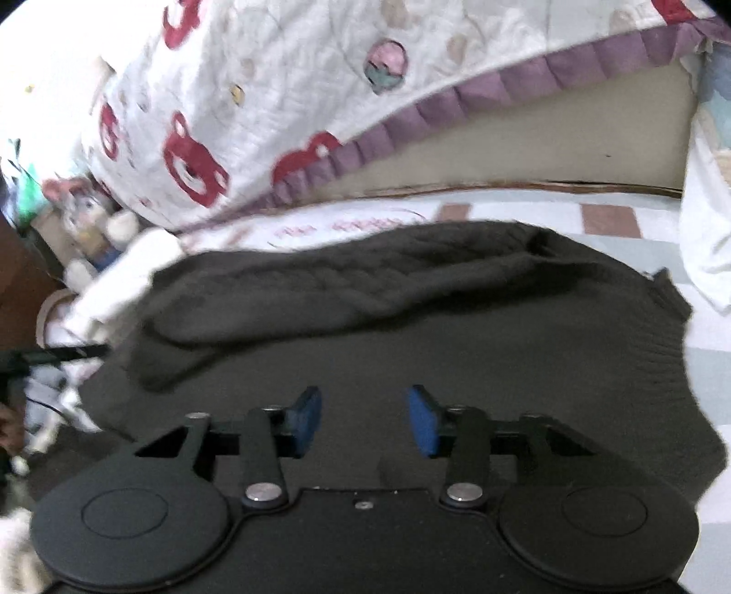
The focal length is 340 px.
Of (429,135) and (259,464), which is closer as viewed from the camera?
(259,464)

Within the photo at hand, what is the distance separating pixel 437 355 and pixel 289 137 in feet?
1.47

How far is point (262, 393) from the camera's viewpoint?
0.848 feet

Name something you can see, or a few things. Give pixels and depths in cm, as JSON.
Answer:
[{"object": "checked bed sheet", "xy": [639, 228], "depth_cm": 26.1}, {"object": "sleeve", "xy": [365, 283], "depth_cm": 28.5}]

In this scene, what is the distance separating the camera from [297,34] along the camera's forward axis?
34.9cm

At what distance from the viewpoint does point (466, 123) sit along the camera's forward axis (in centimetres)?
36.2

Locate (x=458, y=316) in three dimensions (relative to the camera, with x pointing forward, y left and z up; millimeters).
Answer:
(251, -70, 0)

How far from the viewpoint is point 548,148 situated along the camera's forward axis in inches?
13.25

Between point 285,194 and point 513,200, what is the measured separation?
414 mm

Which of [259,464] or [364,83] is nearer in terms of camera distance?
[259,464]

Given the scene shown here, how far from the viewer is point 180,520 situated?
0.146 feet

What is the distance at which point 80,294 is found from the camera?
77.7 centimetres

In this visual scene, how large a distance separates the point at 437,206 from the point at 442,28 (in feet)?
0.77

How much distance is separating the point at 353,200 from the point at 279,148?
0.538ft

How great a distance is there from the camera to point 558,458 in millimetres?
63

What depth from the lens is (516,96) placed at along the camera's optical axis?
0.955ft

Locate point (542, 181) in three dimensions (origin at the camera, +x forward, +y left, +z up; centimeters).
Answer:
(37.7, -23.3, 17.6)

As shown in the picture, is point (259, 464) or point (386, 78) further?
point (386, 78)
